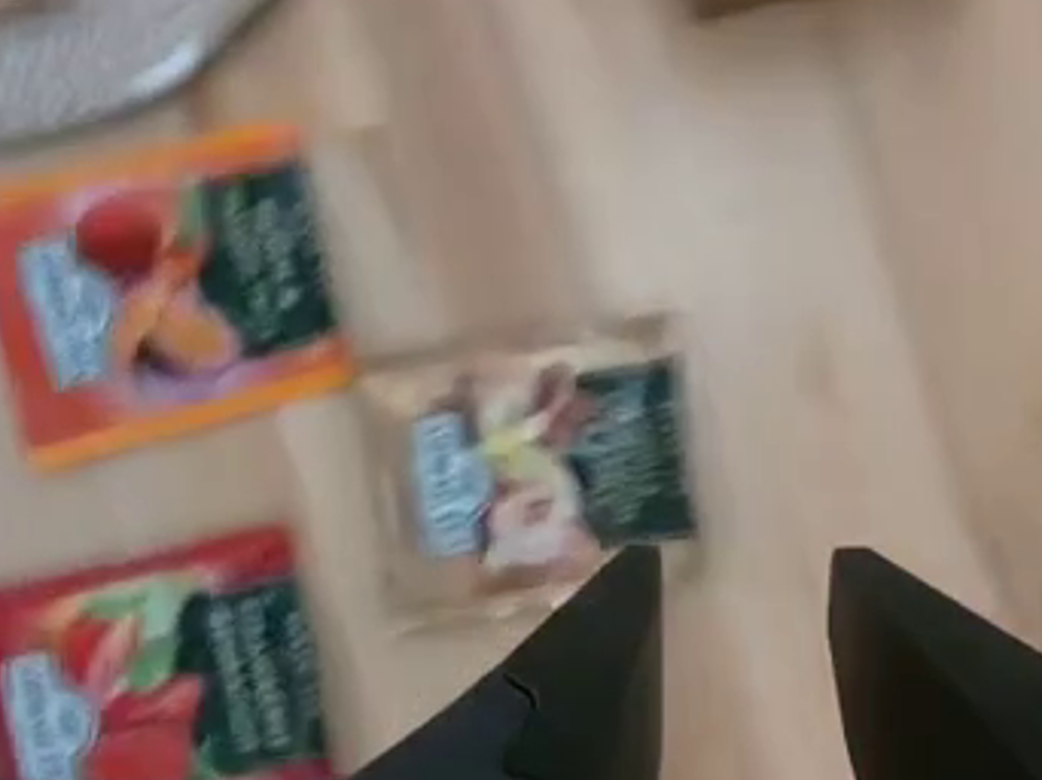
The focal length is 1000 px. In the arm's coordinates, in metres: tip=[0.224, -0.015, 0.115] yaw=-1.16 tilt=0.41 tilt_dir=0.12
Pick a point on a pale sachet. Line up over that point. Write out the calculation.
Pale sachet: pixel (534, 467)
Going straight down, the gripper lands at: (630, 503)
Error right in the picture ≈ -0.023 m
Error up in the picture ≈ 0.009 m
Picture right, in the arm's axes = (cos(yaw), sin(yaw)) = (cos(-1.16), sin(-1.16)) = (0.399, -0.917)
Picture up, in the arm's axes = (-sin(yaw), cos(yaw)) = (0.917, 0.399)
Move = error right × picture right + error up × picture up = -0.023 × (0.399, -0.917) + 0.009 × (0.917, 0.399) = (-0.001, 0.025) m
Target = tip + move = (0.224, -0.015) + (-0.001, 0.025) = (0.223, 0.010) m
Length of the move = √((-0.001)² + 0.025²) = 0.025 m
Already lined up (within 0.02 m)? 0.025 ≥ 0.02, so no
